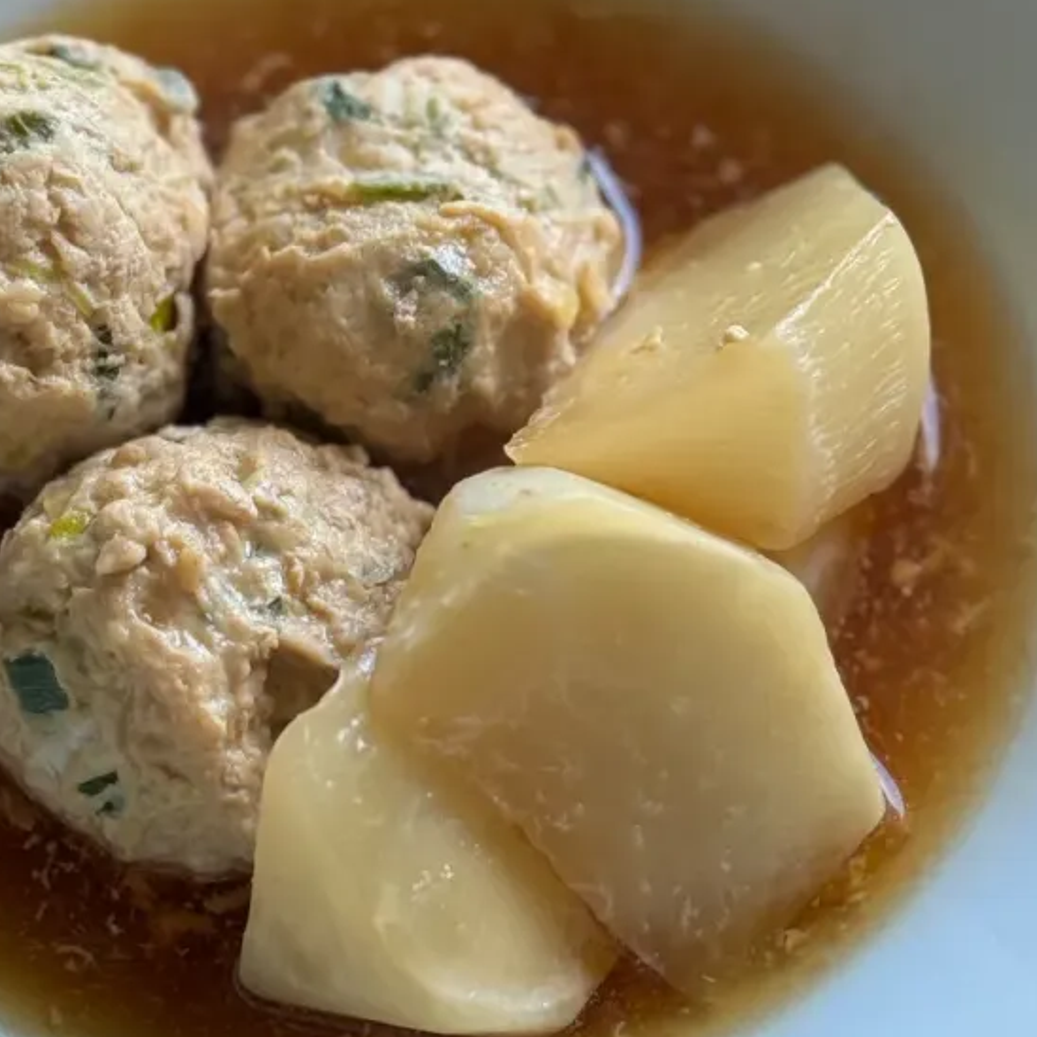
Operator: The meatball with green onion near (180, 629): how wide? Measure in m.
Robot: 0.038 m
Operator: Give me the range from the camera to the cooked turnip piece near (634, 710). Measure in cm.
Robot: 27.5 cm
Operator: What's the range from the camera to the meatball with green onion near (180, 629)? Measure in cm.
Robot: 28.0 cm
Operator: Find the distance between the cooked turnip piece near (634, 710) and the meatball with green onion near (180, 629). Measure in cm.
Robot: 3.8 cm
